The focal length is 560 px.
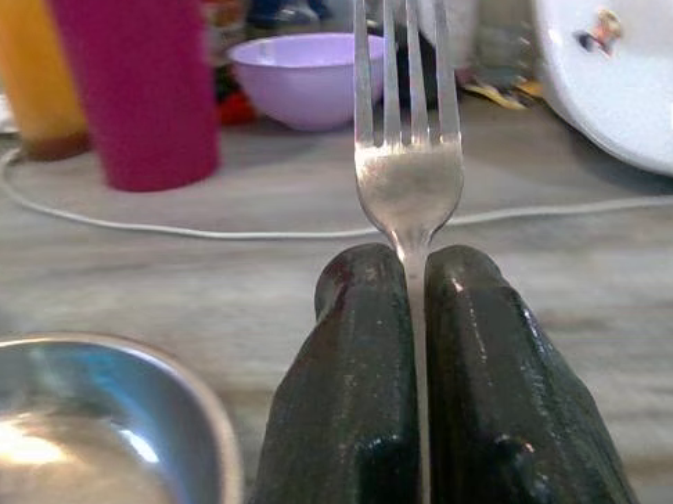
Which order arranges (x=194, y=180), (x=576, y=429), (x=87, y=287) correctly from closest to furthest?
(x=576, y=429), (x=87, y=287), (x=194, y=180)

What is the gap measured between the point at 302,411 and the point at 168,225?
0.295m

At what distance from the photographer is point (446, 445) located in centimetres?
6.6

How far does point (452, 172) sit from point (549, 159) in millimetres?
303

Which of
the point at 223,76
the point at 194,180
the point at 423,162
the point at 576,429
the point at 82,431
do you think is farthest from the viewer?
the point at 223,76

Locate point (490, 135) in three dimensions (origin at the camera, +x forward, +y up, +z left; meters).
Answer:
(0.434, 0.092, -0.122)

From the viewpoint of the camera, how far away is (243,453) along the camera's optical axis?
0.601ft

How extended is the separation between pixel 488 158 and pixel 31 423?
318 mm

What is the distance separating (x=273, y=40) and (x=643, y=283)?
0.383 metres

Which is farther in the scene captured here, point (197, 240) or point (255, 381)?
point (197, 240)

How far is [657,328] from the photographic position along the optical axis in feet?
0.747

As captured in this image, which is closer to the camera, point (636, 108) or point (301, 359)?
point (301, 359)

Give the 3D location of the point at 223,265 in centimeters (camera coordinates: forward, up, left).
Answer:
(29.3, -0.6, 5.8)

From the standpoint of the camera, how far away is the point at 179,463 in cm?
16.1

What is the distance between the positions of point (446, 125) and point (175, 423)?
0.114 metres

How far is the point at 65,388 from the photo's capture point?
0.187 m

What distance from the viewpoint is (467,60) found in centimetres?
54.0

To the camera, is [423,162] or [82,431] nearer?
[423,162]

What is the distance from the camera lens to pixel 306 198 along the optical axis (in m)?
0.357

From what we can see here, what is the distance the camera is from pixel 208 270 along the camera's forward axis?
0.290 m

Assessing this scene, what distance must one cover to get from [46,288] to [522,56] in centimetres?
46.6

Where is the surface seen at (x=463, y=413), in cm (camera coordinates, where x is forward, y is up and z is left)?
(6.2, -1.8, -1.4)

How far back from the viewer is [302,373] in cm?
6.8
